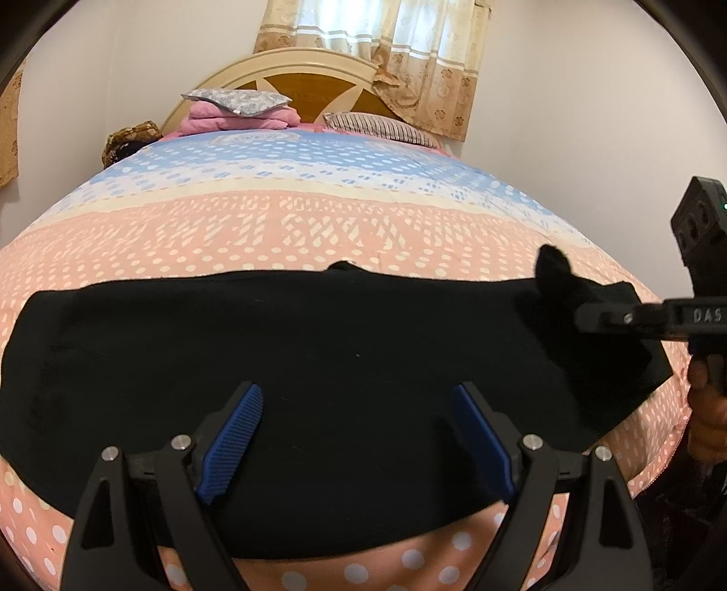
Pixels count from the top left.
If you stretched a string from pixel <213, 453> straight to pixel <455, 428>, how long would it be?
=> It comes to 92 mm.
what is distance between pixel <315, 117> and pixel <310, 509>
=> Straight line: 1821 mm.
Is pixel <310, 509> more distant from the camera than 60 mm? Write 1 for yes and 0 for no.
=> 1
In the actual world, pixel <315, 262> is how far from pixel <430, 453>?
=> Close to 159 mm.
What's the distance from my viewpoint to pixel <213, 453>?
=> Close to 62 mm.
